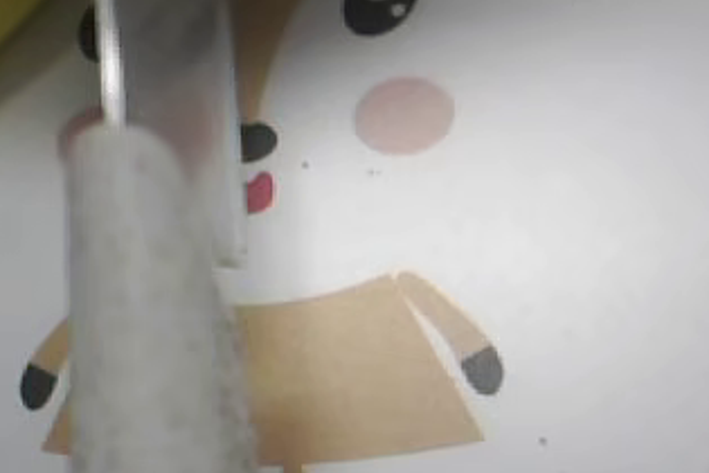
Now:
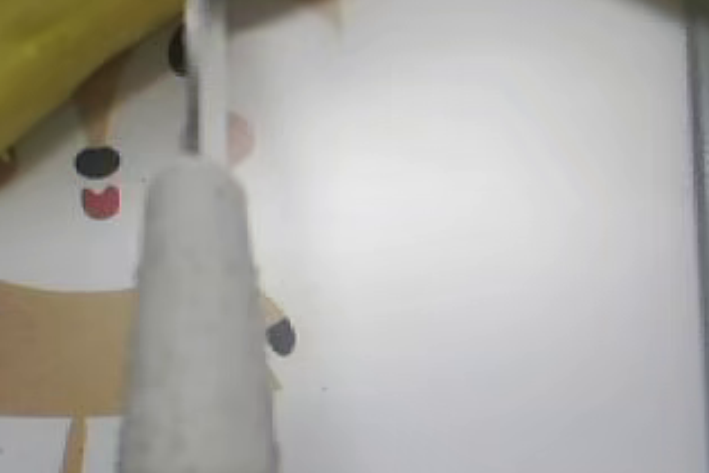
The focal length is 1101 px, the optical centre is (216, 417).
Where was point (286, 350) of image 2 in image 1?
[491, 388]
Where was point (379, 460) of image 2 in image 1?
out of view
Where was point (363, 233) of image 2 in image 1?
[600, 236]
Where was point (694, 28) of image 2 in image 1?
out of view
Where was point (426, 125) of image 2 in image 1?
[691, 95]
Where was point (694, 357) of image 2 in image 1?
out of view
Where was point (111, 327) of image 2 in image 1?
[258, 352]
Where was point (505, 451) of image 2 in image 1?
out of view
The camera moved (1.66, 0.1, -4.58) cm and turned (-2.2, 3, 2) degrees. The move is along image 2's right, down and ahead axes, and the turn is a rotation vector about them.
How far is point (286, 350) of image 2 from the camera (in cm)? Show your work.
Same point in image 1: (491, 388)
Lens distortion: small
With the camera's turn undone = (491, 388) rotated by (2.2, -3, -2) degrees = (429, 338)
Parallax in x = 429 - 286 = 143 px
Pixels from centre = 429 - 216 = 213 px
Depth = (focal length * move right - pixels from centre * move ahead) / parallax = (1101 * 1.66 - 213 * (-4.58)) / 143 = (1827.66 - (-975.54)) / 143 = 2803.2 / 143 = 19.6 cm
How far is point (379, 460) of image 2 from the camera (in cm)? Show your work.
Same point in image 1: out of view, so can't triangulate
Depth by eye: about 19.7 cm
